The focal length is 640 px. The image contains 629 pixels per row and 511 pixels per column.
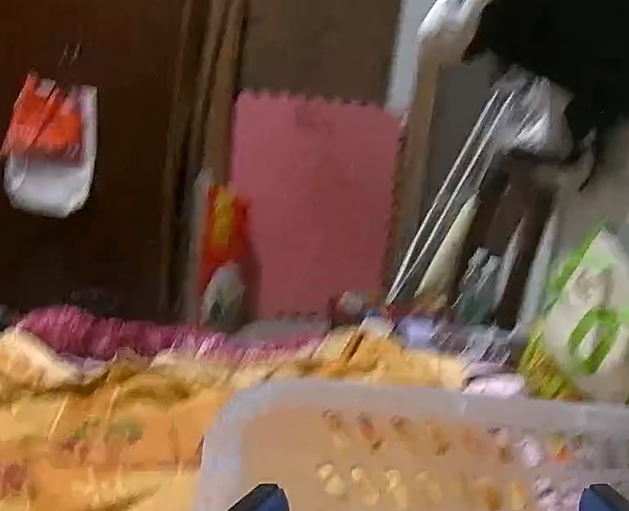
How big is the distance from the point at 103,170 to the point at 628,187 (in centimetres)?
174.2

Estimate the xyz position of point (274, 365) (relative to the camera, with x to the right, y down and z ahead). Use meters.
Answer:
(-0.075, 0.198, 1.158)

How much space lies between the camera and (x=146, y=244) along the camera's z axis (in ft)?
7.521

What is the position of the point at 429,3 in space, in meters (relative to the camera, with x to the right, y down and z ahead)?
(0.468, -1.142, 2.682)

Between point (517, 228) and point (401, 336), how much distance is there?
0.426m

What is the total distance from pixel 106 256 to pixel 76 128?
1.573 feet

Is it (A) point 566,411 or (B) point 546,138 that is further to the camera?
(B) point 546,138

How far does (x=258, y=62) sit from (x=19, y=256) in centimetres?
125.3

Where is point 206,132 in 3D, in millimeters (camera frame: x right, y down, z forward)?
(-442, -499, 2524)

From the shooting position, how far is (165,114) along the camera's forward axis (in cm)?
220.1

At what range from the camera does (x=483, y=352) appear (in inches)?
53.04

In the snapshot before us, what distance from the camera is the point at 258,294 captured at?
277.2cm

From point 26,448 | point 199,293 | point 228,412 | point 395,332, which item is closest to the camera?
point 228,412

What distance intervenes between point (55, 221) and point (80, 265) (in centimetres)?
19.3

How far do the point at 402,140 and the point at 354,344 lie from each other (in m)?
1.688

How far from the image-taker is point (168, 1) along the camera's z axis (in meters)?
2.104

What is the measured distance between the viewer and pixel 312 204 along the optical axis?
2.723m

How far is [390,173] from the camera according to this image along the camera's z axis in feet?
9.009

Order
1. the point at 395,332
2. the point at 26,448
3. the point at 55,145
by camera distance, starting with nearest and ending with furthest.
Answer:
the point at 26,448 → the point at 395,332 → the point at 55,145

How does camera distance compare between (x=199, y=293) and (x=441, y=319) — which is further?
(x=199, y=293)

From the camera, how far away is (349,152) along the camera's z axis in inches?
106.49

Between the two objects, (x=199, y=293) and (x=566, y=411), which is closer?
(x=566, y=411)

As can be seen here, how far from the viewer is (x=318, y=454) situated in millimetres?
287
